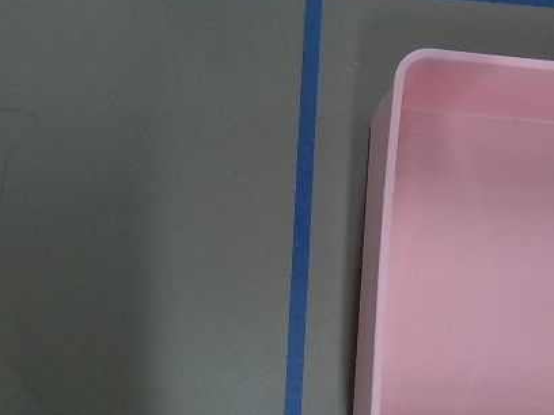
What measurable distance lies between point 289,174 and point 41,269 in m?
0.15

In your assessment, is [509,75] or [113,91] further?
[113,91]

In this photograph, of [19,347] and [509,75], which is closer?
[509,75]

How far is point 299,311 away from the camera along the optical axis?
37.4 centimetres

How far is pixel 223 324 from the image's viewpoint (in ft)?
1.22

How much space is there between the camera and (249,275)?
37.3 centimetres

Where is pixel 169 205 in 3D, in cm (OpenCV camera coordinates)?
(-6.2, -0.1, 37.1)

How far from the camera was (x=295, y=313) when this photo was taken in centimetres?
37.4

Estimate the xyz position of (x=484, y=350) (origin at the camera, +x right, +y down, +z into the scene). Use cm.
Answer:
(12.6, 8.8, 37.6)

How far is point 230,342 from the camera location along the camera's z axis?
373 millimetres

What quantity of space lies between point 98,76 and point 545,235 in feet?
0.93

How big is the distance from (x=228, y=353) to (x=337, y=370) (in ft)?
0.21

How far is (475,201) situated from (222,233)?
15.4 cm

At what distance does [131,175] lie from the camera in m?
0.37

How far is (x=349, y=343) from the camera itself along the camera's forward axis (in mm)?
376

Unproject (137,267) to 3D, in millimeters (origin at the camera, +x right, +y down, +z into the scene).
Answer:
(-80, 35, 371)

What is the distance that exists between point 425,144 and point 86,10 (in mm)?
212

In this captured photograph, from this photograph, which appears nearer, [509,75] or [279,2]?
[509,75]

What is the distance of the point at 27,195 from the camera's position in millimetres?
368

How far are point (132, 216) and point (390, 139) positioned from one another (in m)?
0.17

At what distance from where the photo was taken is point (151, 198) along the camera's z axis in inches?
14.60
